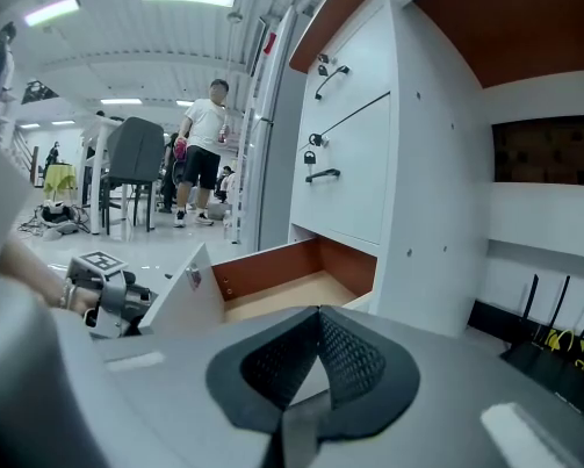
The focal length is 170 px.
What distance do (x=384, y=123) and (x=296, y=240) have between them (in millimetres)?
337

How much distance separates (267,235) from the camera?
2.551ft

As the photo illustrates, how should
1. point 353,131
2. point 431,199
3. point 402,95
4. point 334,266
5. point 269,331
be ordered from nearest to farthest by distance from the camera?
1. point 269,331
2. point 402,95
3. point 431,199
4. point 353,131
5. point 334,266

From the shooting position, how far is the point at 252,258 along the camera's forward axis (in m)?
0.410

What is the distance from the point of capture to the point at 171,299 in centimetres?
17.0

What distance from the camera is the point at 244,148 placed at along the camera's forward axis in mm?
1147

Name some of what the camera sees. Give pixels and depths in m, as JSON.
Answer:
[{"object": "open drawer", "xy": [282, 275], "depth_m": 0.439}]

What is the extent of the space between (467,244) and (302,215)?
33.0 cm

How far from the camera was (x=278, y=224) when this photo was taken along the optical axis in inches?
30.89

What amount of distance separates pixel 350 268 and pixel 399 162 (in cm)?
25.0

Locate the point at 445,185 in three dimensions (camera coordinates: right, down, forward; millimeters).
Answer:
(197, -61, 170)

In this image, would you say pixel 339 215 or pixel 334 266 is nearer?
pixel 339 215

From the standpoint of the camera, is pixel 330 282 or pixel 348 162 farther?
pixel 330 282

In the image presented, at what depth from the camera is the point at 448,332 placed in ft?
0.887

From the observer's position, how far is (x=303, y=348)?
0.307ft

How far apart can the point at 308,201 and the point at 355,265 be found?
158mm

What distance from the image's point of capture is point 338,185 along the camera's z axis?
0.240 meters

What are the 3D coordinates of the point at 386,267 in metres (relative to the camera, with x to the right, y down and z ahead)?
(0.090, 0.034, 0.155)
